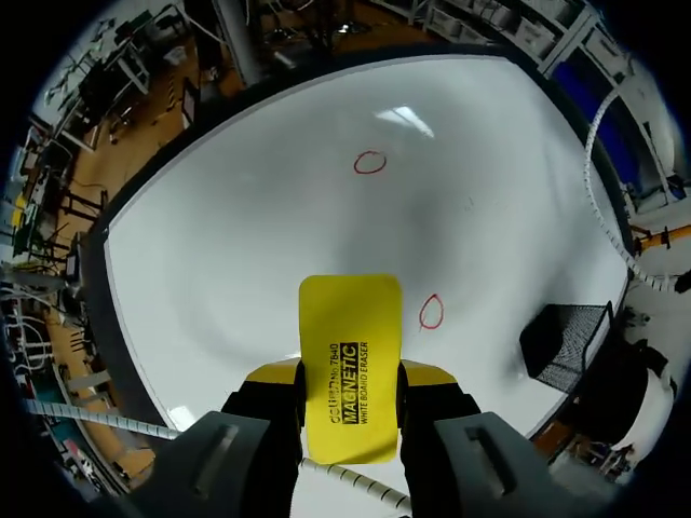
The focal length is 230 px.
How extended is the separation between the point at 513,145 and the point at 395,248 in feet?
0.789

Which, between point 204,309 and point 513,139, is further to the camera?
point 513,139

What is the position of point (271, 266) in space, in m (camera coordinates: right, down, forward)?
(-0.072, 0.002, 0.197)

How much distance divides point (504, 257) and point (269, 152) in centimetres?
27.5

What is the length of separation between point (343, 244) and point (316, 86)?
213mm

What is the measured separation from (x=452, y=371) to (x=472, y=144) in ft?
0.846

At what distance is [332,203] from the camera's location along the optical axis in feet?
0.673

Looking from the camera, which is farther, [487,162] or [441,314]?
[487,162]

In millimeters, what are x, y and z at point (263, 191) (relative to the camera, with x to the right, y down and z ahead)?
(-86, -71, 205)

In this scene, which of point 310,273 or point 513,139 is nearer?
point 310,273

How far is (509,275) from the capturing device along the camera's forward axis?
0.203m

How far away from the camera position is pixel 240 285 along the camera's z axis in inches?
7.64

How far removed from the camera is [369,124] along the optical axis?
21.7 cm

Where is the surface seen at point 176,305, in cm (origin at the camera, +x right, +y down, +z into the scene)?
(-18.7, 4.5, 18.9)

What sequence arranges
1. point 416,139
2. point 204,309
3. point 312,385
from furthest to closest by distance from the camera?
point 416,139 → point 204,309 → point 312,385

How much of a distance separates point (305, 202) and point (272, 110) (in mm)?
138

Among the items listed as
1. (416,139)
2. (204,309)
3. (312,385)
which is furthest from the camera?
(416,139)

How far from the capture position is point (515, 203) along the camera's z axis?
213 mm

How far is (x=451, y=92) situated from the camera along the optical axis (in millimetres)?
230

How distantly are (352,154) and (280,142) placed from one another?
0.080m

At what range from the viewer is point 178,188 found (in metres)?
0.204

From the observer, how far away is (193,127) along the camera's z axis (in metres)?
0.217

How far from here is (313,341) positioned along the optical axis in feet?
0.307
